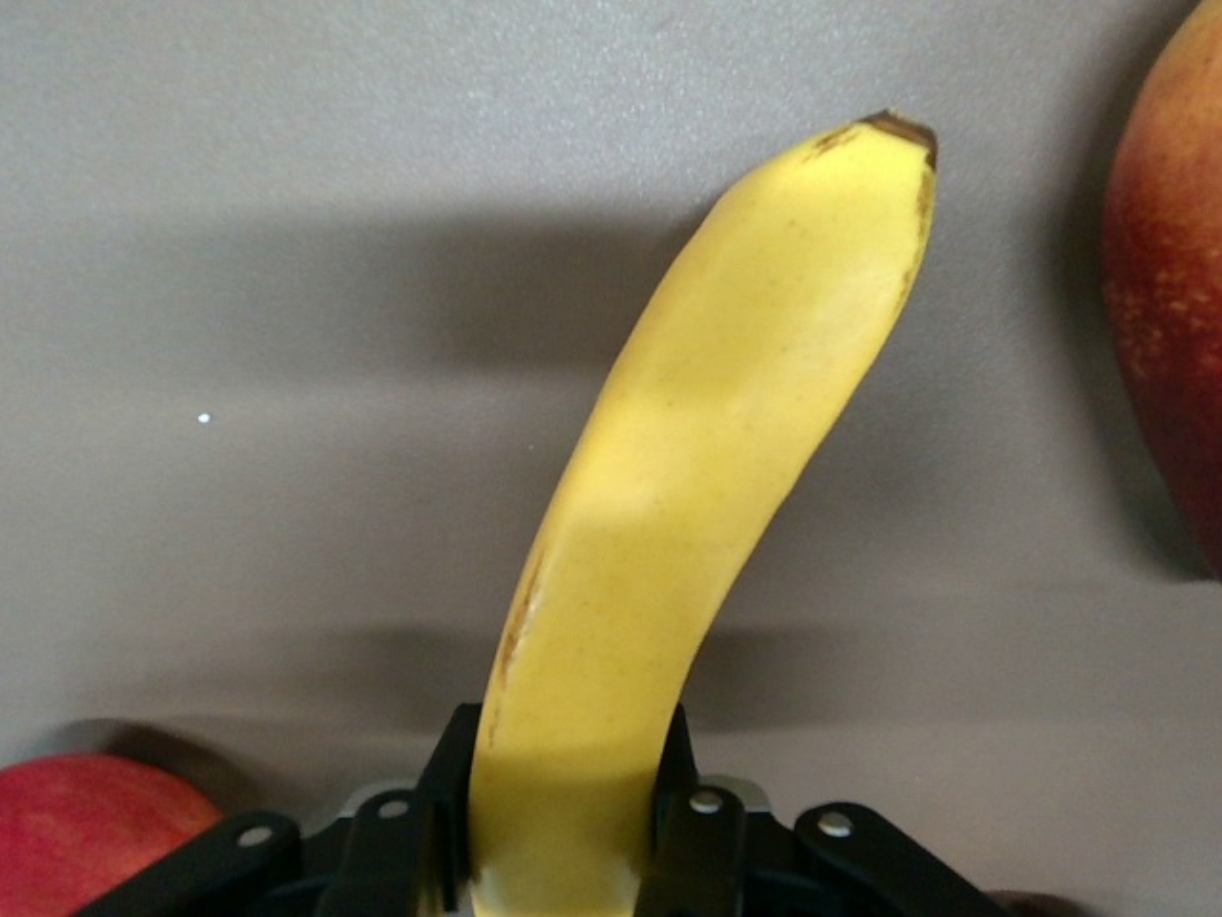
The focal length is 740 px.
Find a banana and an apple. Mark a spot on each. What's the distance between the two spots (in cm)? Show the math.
Banana: at (770, 316), depth ≈ 10.5 cm
Apple: at (86, 820), depth ≈ 15.0 cm
Difference across the image ≈ 16.0 cm
Depth difference = 15.0 - 10.5 = 4.5 cm
Straight-line distance = √(difference across the image² + depth difference²) = √(16.0² + 4.5²) = 16.6 cm
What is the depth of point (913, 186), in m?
0.099
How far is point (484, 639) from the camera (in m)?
0.168
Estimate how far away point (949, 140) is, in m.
0.130
